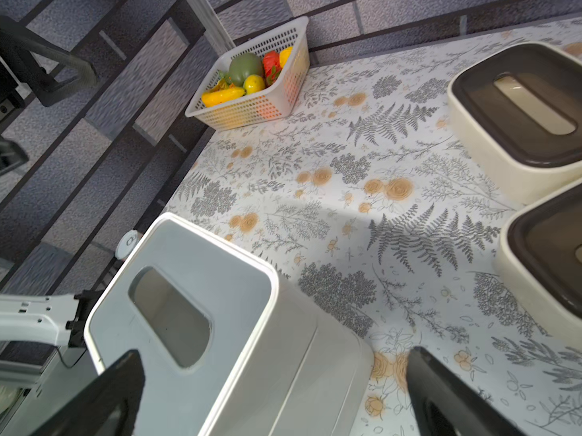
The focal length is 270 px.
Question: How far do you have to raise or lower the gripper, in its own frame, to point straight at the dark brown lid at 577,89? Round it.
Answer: up by 7 cm

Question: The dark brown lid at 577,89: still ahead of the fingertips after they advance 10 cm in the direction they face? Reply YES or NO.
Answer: YES

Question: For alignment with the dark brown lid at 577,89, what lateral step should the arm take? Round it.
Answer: right by 33 cm

